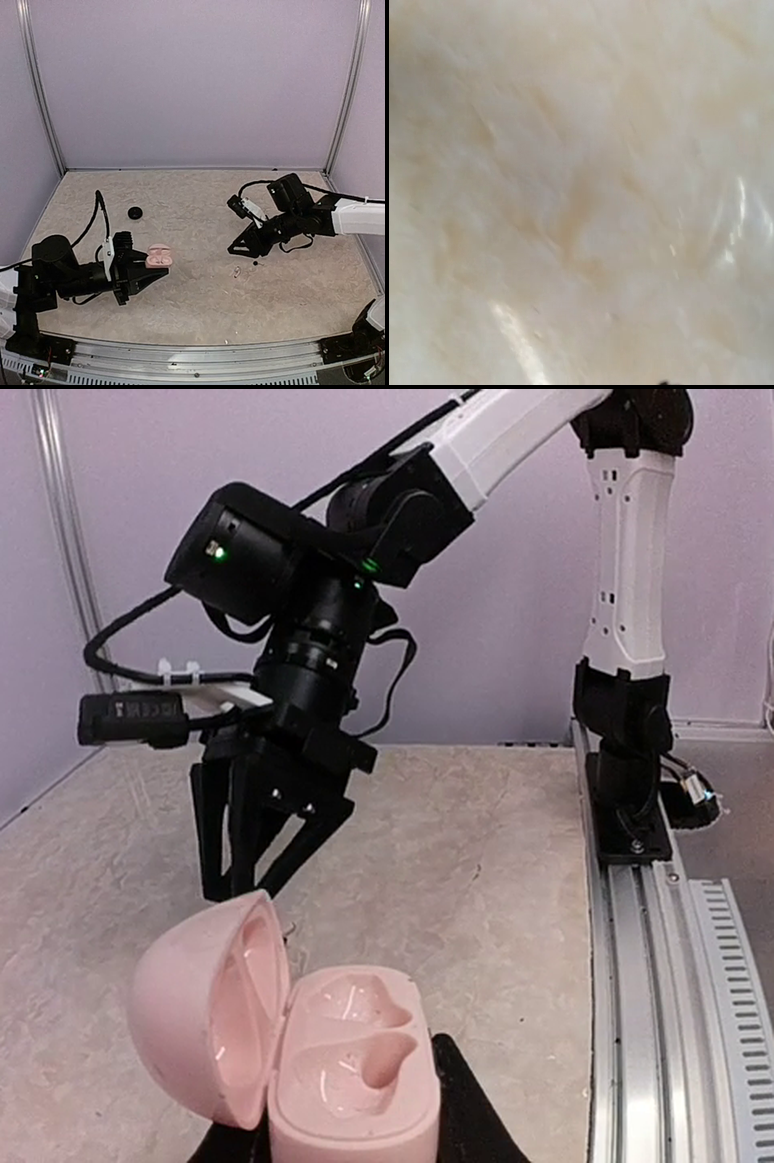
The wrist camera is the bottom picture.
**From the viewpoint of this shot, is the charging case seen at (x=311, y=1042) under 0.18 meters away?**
Yes

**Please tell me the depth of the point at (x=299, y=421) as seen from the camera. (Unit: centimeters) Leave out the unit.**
62.6

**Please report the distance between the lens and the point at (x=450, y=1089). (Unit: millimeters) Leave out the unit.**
72

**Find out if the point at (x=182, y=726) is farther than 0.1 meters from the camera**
Yes

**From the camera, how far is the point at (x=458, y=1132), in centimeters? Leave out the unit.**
6.3

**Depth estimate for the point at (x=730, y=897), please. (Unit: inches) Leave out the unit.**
16.2

